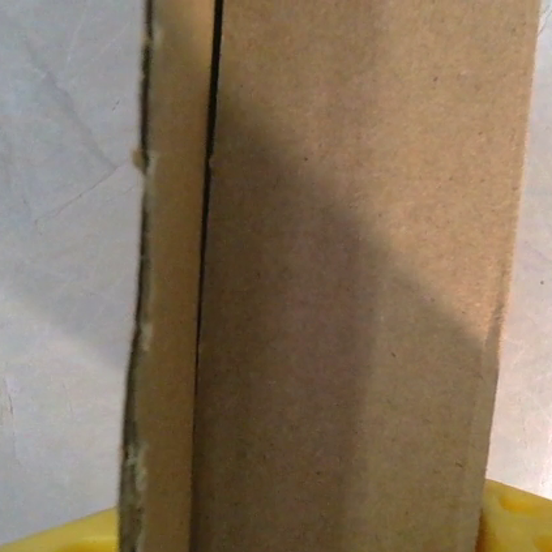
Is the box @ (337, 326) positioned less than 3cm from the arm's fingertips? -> No
